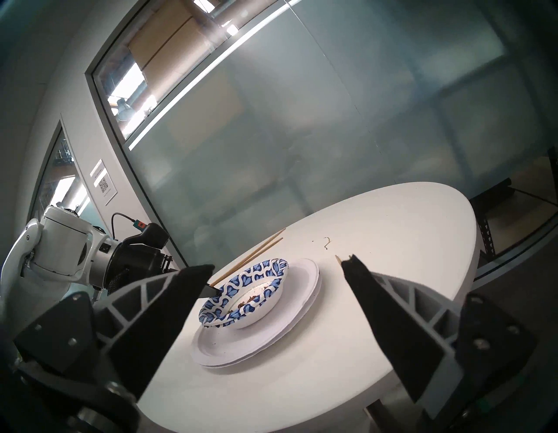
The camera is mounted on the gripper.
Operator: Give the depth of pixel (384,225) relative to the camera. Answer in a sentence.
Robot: Pixel (384,225) appears at a camera distance of 43.9 cm.
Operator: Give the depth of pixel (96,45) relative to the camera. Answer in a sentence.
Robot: Pixel (96,45) appears at a camera distance of 113.8 cm.
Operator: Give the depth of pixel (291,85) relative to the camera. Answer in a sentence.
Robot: Pixel (291,85) appears at a camera distance of 95.7 cm.
